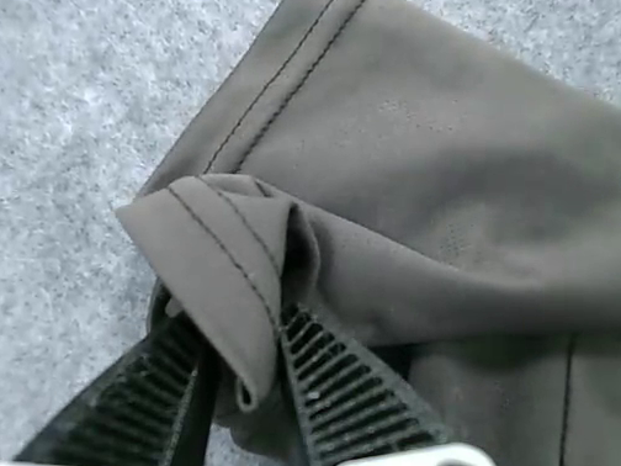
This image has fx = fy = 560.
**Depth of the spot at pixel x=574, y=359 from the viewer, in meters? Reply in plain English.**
In this image, the depth of the spot at pixel x=574, y=359 is roughly 0.153m.

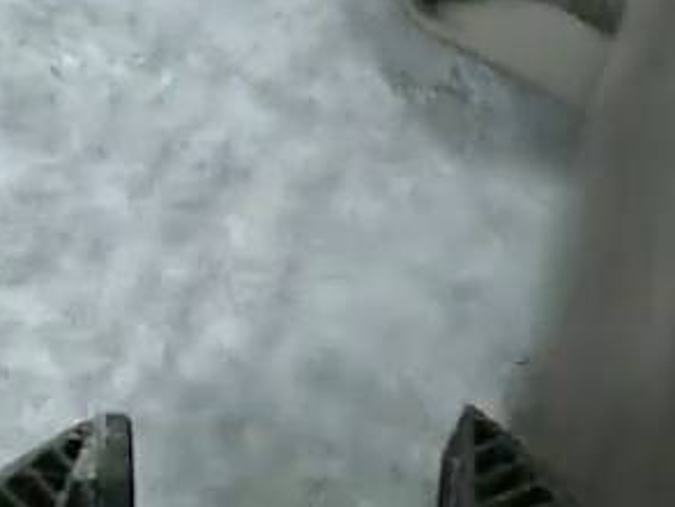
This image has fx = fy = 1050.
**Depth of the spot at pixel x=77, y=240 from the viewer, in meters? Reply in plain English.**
In this image, the depth of the spot at pixel x=77, y=240 is roughly 0.138m.

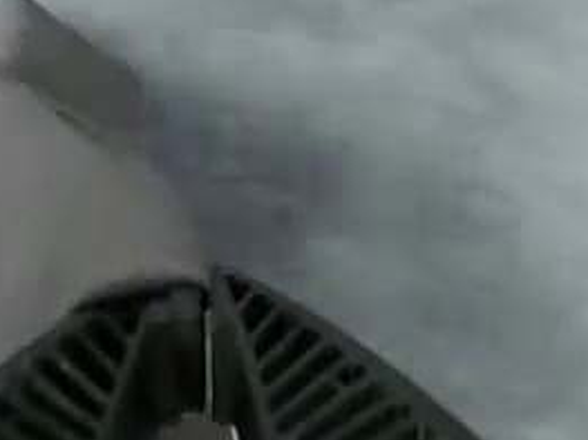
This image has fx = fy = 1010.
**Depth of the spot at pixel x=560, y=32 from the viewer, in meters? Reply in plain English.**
In this image, the depth of the spot at pixel x=560, y=32 is roughly 0.285m.

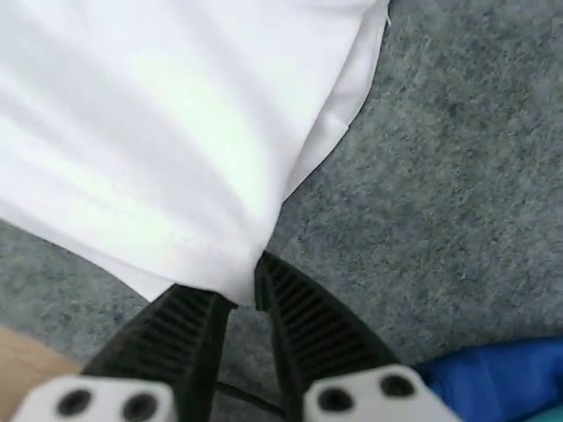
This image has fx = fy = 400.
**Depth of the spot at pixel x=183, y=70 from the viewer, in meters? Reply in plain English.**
In this image, the depth of the spot at pixel x=183, y=70 is roughly 0.135m.

